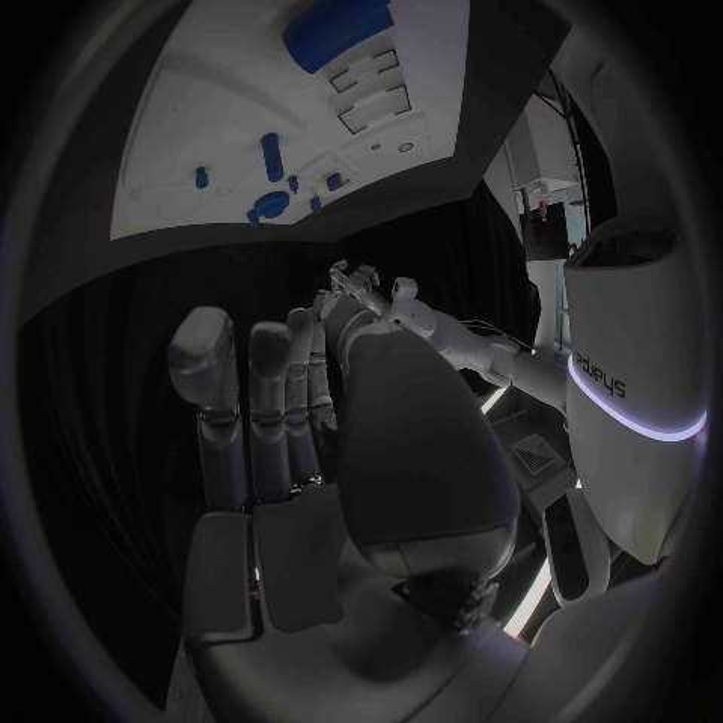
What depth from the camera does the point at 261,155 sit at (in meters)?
0.154

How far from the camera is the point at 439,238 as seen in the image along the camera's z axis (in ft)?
3.635

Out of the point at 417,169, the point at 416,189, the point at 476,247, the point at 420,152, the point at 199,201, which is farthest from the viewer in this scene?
the point at 476,247

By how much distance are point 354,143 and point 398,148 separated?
7.0 cm

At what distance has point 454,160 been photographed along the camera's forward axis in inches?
11.52

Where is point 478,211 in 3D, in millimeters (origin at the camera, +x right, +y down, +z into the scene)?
(859, -843, 1128)

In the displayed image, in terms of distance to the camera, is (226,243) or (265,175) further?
(226,243)

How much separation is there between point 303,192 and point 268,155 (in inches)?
6.93

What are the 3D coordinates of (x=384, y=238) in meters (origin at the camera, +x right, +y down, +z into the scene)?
(0.149, -0.511, 0.978)

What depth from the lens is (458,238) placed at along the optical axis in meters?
1.168

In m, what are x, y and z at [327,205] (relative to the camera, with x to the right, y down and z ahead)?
(-0.064, -0.279, 0.402)

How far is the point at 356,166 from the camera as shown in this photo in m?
0.260

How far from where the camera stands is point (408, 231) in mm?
1024

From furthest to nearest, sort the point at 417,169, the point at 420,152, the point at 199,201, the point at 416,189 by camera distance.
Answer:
the point at 416,189, the point at 417,169, the point at 420,152, the point at 199,201

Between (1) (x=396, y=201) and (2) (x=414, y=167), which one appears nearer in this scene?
(2) (x=414, y=167)

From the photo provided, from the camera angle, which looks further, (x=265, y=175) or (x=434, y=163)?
(x=434, y=163)

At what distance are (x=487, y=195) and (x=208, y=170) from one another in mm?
1679

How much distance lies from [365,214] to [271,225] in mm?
295

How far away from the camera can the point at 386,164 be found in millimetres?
274

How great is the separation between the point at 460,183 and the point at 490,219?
107.2 cm

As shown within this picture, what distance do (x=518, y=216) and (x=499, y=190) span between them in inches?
9.29

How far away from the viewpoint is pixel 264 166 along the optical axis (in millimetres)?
176

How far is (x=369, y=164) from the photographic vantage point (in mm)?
265
